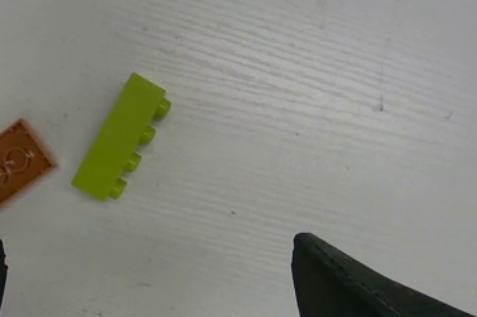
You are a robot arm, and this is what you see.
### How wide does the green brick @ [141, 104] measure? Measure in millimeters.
19 millimeters

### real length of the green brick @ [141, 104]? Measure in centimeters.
6.3 centimeters

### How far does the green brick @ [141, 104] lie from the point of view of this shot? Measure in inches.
10.1 inches

